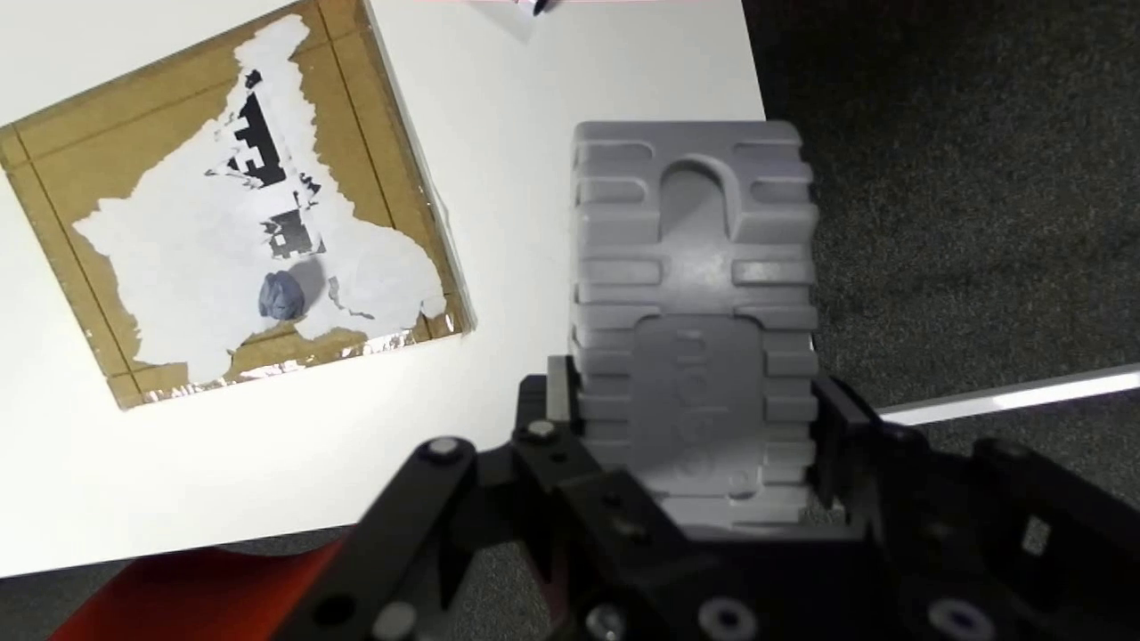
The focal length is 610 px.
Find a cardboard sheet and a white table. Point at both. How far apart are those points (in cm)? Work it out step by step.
Cardboard sheet: at (346, 146), depth ≈ 36.4 cm
White table: at (508, 223), depth ≈ 36.1 cm
Gap across the image ≈ 10.8 cm
Depth gap = 36.4 − 36.1 = 0.3 cm
Straight-line distance = √(gap across the image² + depth gap²) = √(10.8² + 0.3²) = 10.8 cm
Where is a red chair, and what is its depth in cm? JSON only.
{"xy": [197, 601], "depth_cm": 64.9}
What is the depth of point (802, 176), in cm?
13.9
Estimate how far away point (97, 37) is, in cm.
37.7
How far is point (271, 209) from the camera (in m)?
0.386
